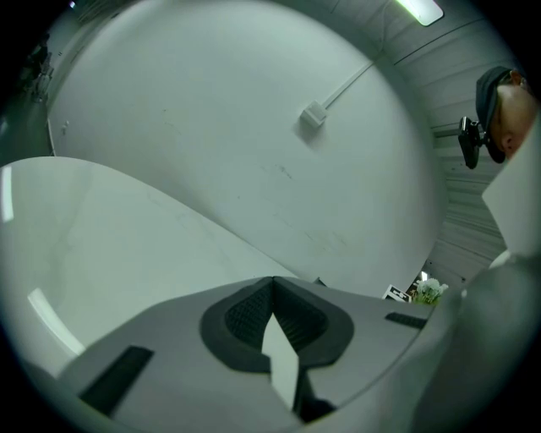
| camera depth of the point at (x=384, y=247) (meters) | 0.64 |
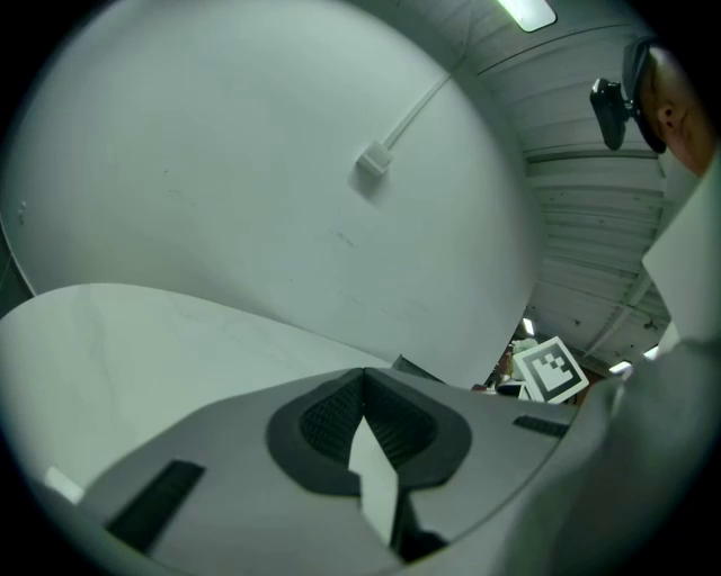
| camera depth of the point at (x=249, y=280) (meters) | 0.43 |
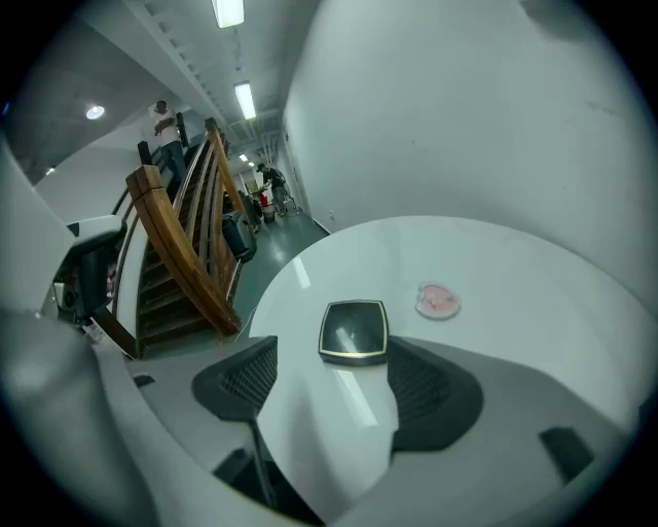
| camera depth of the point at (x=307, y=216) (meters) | 3.42 |
